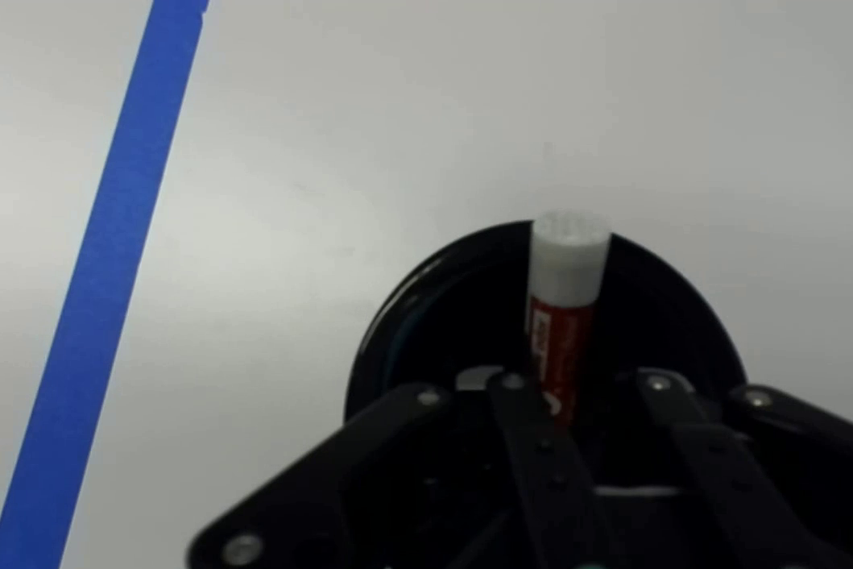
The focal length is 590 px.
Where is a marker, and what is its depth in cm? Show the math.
Pixel: (569, 232)
Endpoints: (526, 312), (591, 321)
Span in the image = √((591 - 526)² + (321 - 312)²) = 66 px
Actual span ≈ 1.7 cm
Distance = focal length · actual span / span in the image = 590 · 1.7 / 66 = 15.2 cm
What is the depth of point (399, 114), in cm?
26.5
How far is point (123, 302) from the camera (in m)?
0.231
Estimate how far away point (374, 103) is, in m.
0.265
